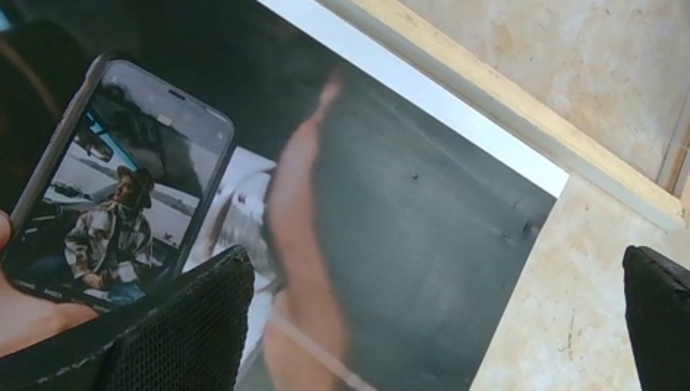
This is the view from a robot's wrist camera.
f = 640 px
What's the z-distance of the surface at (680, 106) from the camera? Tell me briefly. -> 417 mm, roughly.
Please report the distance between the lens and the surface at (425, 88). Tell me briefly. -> Roughly 348 mm.
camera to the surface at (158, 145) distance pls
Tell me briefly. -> 303 mm or so.
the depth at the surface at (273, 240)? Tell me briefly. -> About 319 mm from the camera.
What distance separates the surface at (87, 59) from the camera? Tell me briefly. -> About 295 mm.
